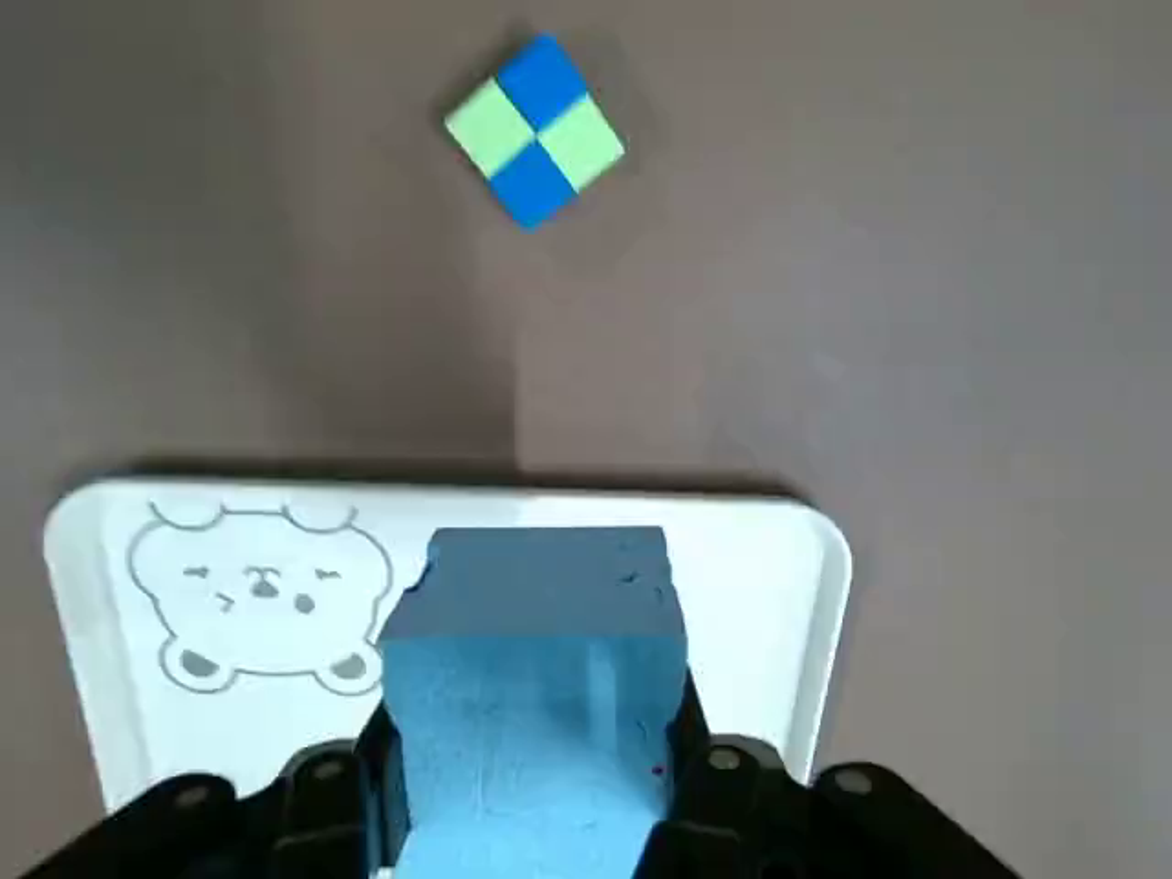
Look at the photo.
As for the blue foam block near (535, 654) and the small multicoloured puzzle cube near (535, 132), the farther away is the small multicoloured puzzle cube.
The small multicoloured puzzle cube near (535, 132) is approximately 3.9 cm in width.
